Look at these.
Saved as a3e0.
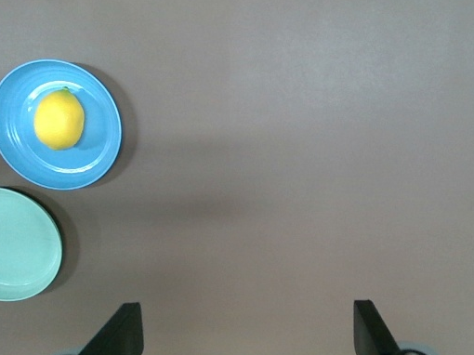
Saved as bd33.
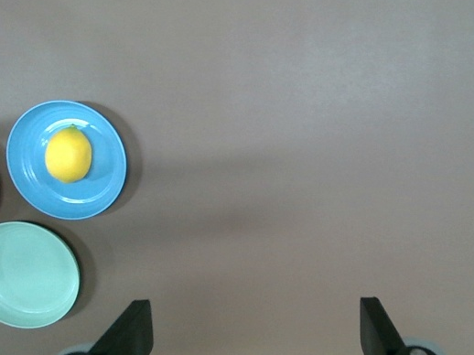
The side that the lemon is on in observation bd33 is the left.
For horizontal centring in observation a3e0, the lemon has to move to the right.
